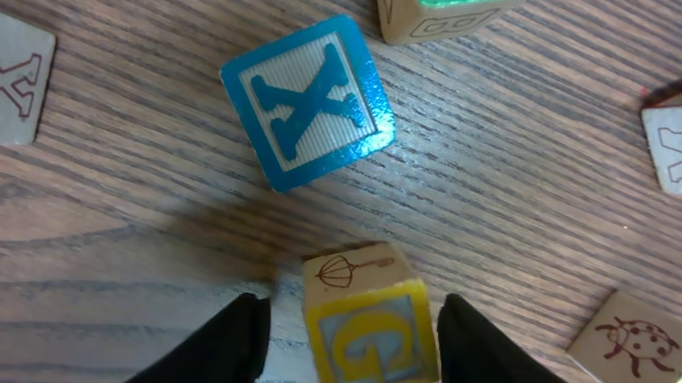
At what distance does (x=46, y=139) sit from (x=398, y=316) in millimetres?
108

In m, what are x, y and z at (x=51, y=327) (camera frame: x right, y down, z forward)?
(-0.089, 0.041, 0.105)

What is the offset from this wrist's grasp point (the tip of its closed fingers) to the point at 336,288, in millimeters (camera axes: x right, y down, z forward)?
(-1, -10, -9)

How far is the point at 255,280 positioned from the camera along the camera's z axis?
10.9 cm

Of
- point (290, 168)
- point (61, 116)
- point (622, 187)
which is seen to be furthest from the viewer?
point (622, 187)

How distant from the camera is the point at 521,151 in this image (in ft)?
0.37

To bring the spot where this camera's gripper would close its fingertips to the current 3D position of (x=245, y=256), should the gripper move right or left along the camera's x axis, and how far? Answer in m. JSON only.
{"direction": "left", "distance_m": 0.029}

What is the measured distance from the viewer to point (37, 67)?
0.09 m

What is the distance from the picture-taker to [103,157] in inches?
3.93

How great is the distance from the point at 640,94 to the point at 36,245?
7.75 inches

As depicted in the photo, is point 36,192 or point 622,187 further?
point 622,187

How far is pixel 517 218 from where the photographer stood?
0.12 metres

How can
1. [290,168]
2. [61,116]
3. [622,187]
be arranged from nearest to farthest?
[290,168] → [61,116] → [622,187]

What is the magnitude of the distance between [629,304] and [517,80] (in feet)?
0.28

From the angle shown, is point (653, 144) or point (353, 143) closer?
point (353, 143)

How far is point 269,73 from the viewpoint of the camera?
0.236ft

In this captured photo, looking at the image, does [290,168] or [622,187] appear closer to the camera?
[290,168]

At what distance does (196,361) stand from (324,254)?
5.5 cm

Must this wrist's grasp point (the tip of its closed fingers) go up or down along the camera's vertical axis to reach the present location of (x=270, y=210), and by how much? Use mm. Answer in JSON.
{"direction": "up", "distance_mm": 28}

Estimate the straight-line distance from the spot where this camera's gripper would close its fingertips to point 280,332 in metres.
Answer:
0.03

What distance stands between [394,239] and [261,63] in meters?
0.07

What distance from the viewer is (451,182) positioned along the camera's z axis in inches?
4.45

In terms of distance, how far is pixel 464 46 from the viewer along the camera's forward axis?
0.351 ft

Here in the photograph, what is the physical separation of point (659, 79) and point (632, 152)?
0.03 m

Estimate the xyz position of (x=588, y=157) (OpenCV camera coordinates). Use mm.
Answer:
(84, -12, 117)

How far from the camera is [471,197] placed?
0.11 meters

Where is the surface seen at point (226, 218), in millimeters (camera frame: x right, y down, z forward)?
(-35, 8, 106)
